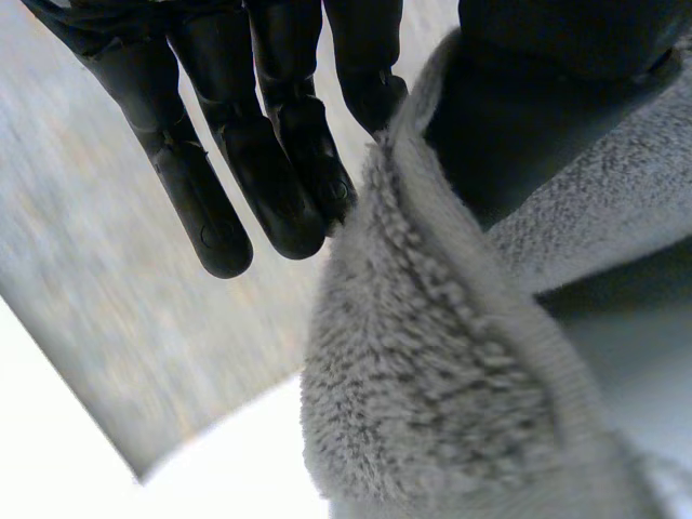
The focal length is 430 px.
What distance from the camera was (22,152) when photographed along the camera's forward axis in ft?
1.75

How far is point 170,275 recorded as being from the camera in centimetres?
58.1

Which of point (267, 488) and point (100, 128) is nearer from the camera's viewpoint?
point (267, 488)

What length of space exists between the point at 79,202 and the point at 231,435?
1.196 feet

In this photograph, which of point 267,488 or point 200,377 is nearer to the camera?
point 267,488

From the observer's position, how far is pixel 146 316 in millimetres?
580

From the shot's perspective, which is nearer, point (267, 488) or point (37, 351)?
point (267, 488)

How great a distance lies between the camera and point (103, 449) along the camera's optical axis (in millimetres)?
549

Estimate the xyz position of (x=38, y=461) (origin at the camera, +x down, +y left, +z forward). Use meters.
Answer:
(0.209, 0.326, 0.444)

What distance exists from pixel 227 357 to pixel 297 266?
164 millimetres

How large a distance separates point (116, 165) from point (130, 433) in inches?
14.50

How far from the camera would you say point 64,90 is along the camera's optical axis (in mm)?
535

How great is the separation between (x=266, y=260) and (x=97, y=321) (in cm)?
24.0

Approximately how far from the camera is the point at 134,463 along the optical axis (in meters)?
0.59

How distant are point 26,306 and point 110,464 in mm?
234

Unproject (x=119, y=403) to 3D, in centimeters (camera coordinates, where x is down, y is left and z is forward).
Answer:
(19.5, 31.5, 58.4)

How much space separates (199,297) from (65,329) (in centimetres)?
17.7

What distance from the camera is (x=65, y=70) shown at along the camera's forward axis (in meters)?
0.53

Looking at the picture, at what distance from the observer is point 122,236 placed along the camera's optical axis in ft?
1.85

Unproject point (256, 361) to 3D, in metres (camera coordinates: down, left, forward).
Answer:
(0.143, 0.131, 0.615)

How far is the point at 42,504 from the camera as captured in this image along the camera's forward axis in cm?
42.1
